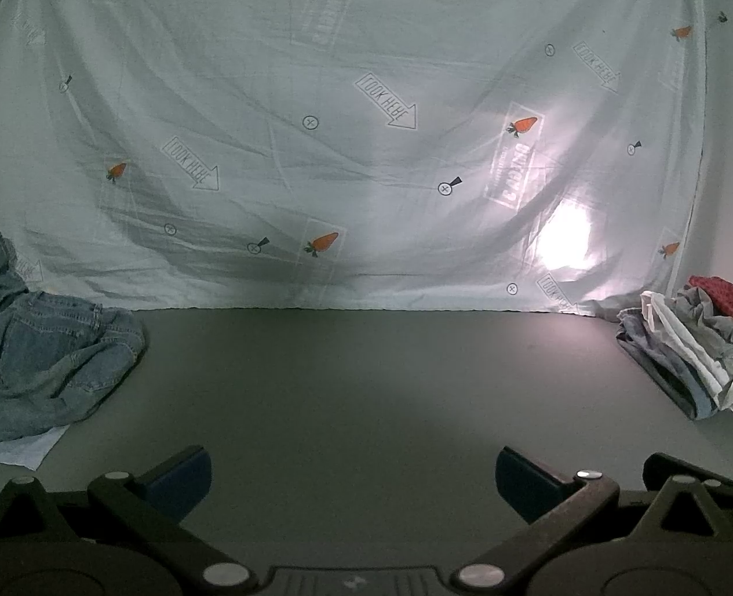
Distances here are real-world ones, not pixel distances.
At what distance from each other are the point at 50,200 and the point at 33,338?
0.401m

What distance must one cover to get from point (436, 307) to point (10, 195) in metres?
1.042

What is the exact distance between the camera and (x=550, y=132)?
799 millimetres

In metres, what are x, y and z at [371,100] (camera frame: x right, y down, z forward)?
(0.011, -0.377, 0.768)

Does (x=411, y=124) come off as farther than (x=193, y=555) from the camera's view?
Yes

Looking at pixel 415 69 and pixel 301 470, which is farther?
pixel 415 69

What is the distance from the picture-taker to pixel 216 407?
0.590m

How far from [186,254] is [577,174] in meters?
0.857

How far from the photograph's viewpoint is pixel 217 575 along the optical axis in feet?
0.178

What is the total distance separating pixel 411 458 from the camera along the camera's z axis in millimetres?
514

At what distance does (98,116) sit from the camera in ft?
2.377

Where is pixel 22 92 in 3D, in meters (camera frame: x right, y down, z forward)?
(-0.756, -0.494, 0.666)

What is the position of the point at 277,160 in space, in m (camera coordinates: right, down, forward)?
(-0.170, -0.269, 0.803)

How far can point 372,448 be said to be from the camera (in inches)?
20.83

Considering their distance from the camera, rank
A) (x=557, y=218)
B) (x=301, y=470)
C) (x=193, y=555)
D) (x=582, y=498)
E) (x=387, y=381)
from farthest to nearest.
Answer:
1. (x=557, y=218)
2. (x=387, y=381)
3. (x=301, y=470)
4. (x=582, y=498)
5. (x=193, y=555)

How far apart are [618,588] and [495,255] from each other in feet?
2.931

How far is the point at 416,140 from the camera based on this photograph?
79.8 centimetres

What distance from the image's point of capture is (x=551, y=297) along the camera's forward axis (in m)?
0.970

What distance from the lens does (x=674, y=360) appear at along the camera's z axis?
2.114ft

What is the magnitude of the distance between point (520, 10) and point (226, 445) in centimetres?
94.2

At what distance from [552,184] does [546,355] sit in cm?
35.9

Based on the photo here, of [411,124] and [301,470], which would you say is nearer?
[301,470]

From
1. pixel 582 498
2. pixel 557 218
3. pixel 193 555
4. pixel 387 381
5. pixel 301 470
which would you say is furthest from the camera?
pixel 557 218
